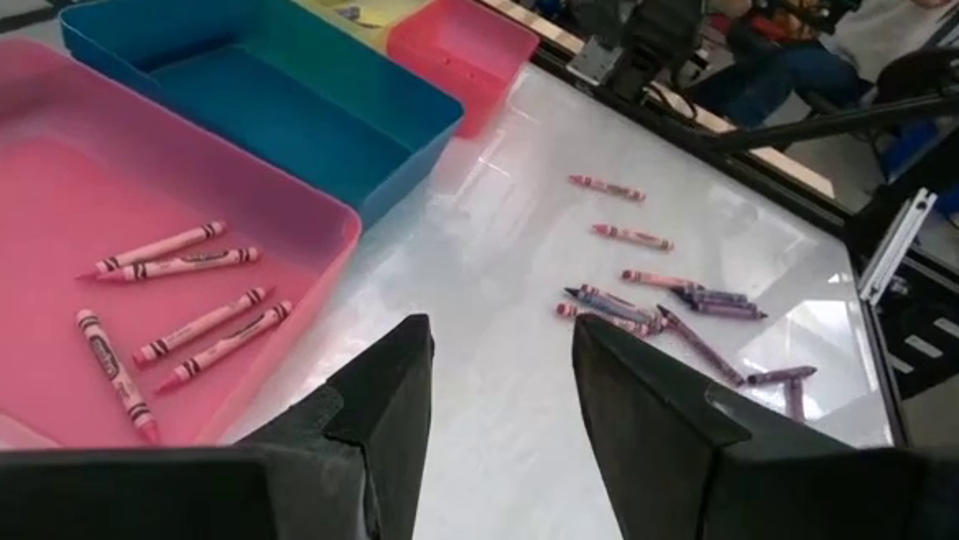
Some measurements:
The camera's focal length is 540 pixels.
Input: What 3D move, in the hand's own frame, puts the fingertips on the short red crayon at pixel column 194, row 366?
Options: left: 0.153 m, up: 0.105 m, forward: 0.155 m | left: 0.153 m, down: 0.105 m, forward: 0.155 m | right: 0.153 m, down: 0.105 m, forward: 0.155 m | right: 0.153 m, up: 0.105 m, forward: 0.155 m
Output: left: 0.153 m, down: 0.105 m, forward: 0.155 m
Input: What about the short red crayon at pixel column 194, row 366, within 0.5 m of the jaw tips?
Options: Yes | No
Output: Yes
